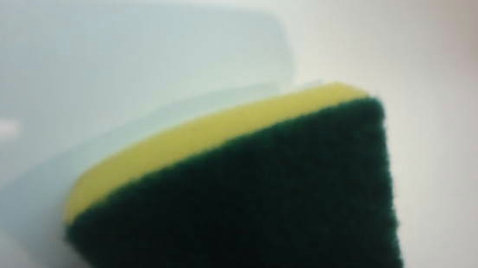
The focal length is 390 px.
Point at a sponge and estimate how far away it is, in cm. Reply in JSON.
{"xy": [265, 194], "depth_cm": 8.2}
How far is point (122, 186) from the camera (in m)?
0.073
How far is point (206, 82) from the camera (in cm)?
10.3
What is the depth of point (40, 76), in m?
0.087
